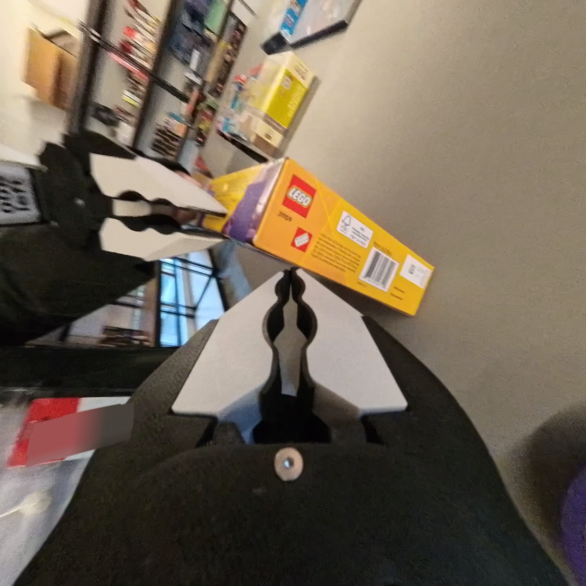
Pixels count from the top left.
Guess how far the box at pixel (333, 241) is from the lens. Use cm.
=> The box at pixel (333, 241) sits about 14 centimetres away.
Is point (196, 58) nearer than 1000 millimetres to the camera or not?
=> no
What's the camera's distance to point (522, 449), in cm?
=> Roughly 13 centimetres.
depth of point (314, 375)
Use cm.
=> 7 centimetres.
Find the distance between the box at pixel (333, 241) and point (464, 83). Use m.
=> Close to 0.21 metres.
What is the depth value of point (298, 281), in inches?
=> Around 5 inches.
